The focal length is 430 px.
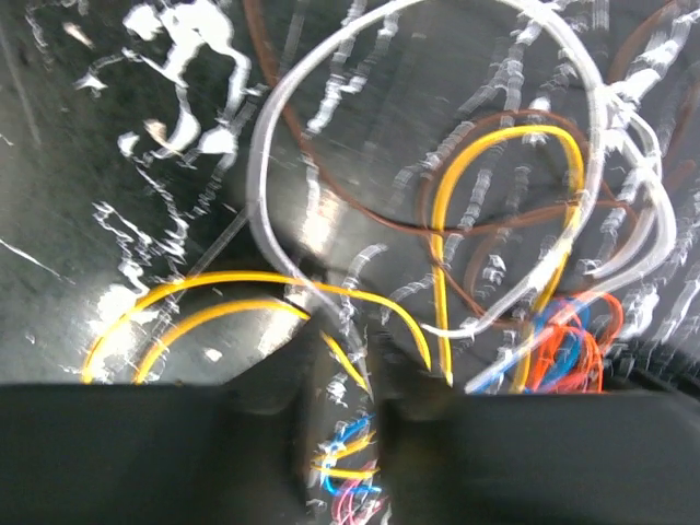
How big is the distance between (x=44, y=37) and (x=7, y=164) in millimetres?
32

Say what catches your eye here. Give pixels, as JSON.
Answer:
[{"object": "yellow cable", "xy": [438, 275]}]

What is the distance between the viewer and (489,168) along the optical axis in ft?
0.580

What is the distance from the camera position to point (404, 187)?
161 mm

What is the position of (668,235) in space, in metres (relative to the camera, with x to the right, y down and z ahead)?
(0.200, -0.019, 0.265)

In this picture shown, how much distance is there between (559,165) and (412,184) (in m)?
0.081

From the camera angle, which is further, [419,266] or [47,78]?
[419,266]

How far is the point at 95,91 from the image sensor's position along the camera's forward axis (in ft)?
0.352

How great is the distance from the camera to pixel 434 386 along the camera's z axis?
83 millimetres

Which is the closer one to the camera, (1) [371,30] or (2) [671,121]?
(1) [371,30]

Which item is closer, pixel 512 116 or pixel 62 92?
pixel 62 92

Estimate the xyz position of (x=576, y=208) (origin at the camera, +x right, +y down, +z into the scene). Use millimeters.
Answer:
(113, -29, 213)

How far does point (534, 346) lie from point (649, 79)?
14.6 centimetres

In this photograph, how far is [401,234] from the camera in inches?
6.67

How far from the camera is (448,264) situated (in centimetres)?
18.7

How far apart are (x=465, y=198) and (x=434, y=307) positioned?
5.1 cm

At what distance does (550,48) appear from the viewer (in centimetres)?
16.7

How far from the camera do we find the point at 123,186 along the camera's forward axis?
0.389ft
